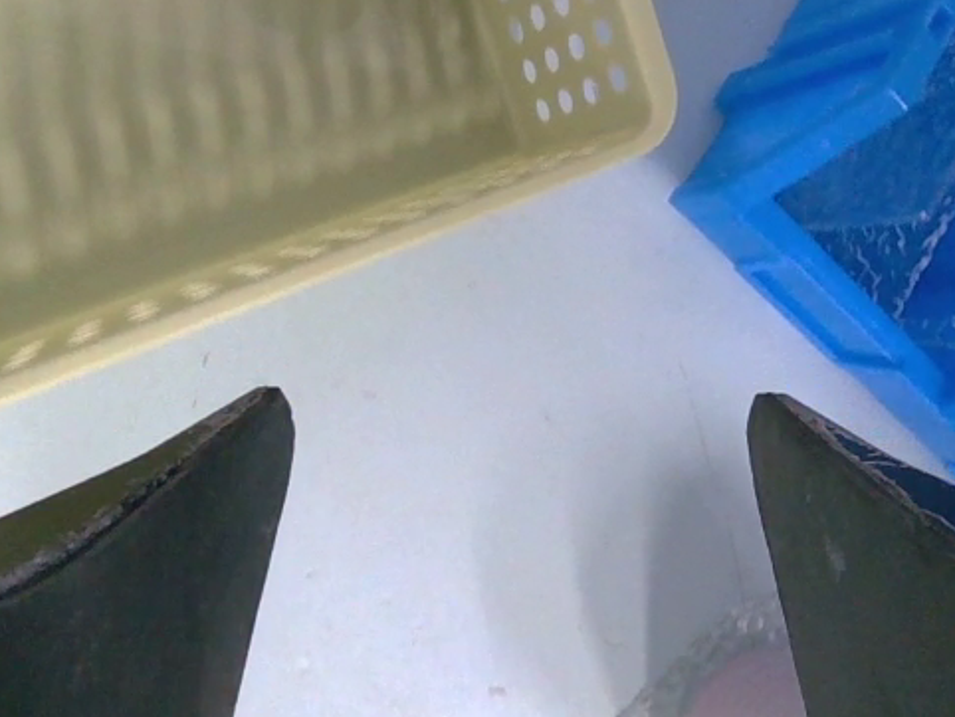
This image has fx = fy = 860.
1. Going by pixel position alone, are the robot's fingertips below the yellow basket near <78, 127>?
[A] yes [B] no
[A]
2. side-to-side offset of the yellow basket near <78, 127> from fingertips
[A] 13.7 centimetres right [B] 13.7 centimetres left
[B]
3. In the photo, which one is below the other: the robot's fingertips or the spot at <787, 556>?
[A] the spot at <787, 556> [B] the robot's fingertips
[A]
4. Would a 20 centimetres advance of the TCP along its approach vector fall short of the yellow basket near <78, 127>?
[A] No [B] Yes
[A]
